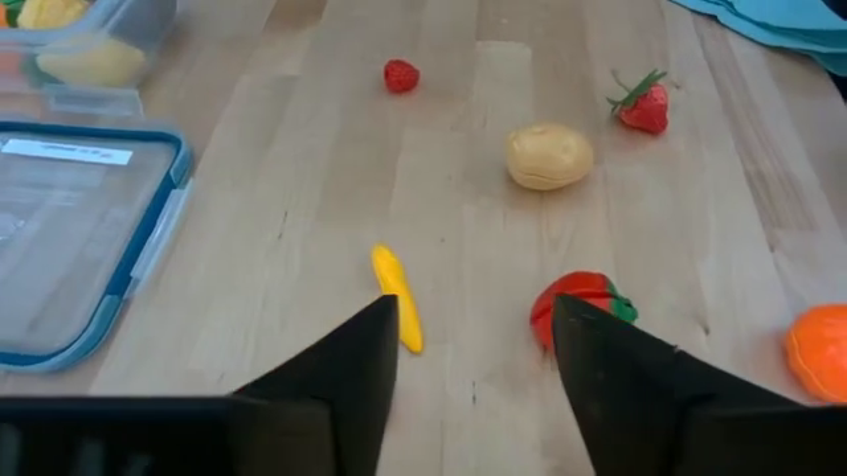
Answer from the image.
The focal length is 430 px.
**In this picture, how far from the camera is the potato @ (548, 150)?**
about 25.4 centimetres

**I'd like to know the width of the potato @ (548, 150).**
about 5.1 centimetres

**Am I right that the raspberry @ (401, 73) is wider than 6 centimetres? Return a boolean.**
false

**The raspberry @ (401, 73) or the yellow toy banana @ (387, 263), which one's closer?**
the yellow toy banana

